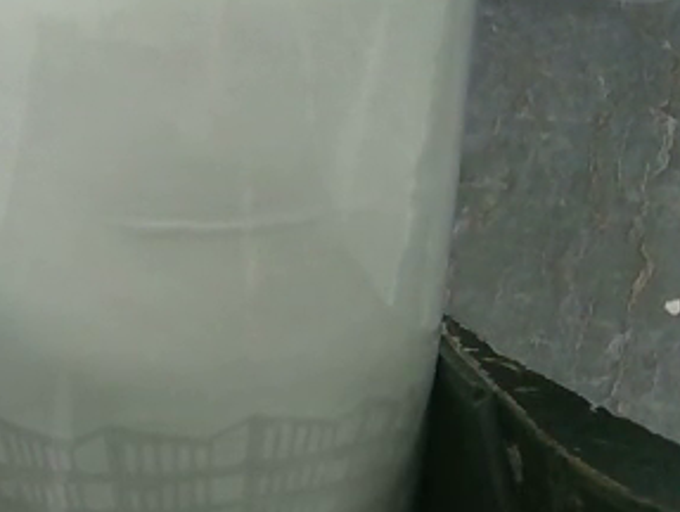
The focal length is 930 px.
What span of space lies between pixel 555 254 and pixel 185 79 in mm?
382

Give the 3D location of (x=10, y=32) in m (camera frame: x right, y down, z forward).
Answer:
(-0.028, -0.019, 0.074)

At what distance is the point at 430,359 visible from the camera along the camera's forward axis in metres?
0.107

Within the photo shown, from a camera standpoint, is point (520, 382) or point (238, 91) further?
point (520, 382)

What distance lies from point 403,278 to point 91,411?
34 mm

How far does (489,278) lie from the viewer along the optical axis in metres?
0.443

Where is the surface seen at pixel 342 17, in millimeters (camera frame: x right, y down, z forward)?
(0, -20, 80)

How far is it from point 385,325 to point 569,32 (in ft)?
1.508

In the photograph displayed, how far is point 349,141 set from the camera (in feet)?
0.277

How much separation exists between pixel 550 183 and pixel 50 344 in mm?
404

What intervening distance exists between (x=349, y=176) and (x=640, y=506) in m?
0.035

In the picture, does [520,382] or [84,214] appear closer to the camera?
[84,214]

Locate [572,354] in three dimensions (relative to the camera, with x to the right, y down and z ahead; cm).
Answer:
(9.5, 4.0, 41.2)

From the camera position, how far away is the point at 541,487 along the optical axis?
0.280 ft

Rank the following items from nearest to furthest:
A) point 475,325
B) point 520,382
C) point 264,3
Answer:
point 264,3 < point 520,382 < point 475,325

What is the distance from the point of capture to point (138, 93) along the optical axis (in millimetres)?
76

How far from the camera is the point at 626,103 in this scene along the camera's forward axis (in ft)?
1.589

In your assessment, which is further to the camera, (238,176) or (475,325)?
(475,325)

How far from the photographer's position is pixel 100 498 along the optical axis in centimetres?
9.2

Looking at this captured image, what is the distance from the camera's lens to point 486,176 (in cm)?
47.7

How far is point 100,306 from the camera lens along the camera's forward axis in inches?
3.29

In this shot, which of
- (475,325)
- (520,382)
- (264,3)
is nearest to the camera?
(264,3)

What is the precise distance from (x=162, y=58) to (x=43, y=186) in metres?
0.016
